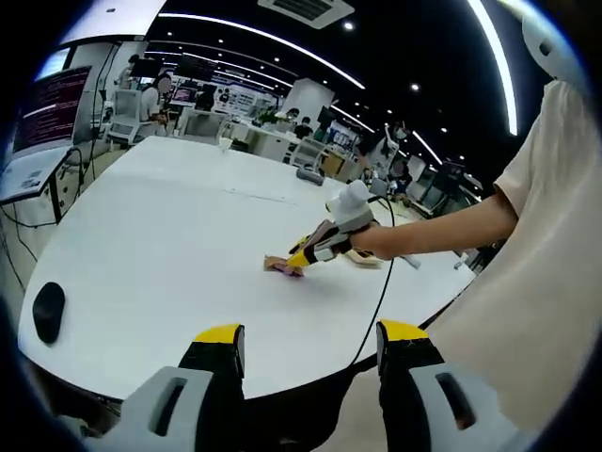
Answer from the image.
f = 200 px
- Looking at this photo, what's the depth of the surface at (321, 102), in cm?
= 493.9
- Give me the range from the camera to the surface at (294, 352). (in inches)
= 10.5
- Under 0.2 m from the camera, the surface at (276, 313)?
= no
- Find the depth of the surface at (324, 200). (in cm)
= 95.2
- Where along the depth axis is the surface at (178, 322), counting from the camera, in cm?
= 21.9
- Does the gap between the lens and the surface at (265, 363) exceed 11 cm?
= yes
